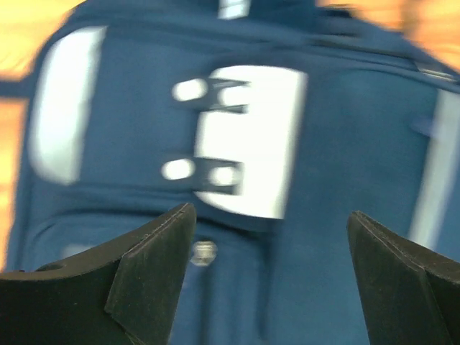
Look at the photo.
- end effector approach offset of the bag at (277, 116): 98 mm
